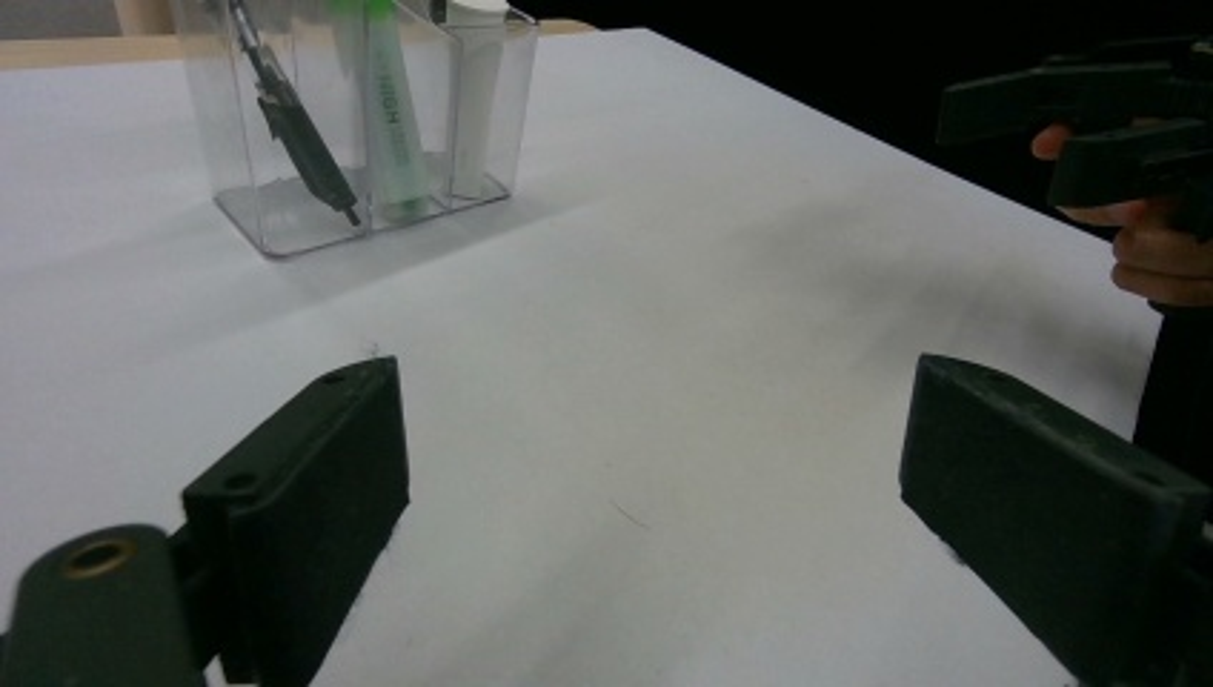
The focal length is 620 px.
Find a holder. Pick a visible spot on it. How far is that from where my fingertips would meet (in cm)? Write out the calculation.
Where the fingertips would meet: at (659, 385), depth ≈ 11.4 cm
Holder: at (359, 93), depth ≈ 22.7 cm
Ahead = object depth - fingertip depth = 22.7 - 11.4 = 11.3 cm
Right of the fingertips ≈ -10.1 cm
Down from the fingertips ≈ -10.0 cm
Distance = √(ahead² + right² + down²) = √(11.3² + (-10.1)² + (-10.0)²) = 18.2 cm
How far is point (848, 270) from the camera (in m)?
0.352
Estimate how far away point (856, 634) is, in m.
0.182
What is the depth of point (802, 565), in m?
0.197
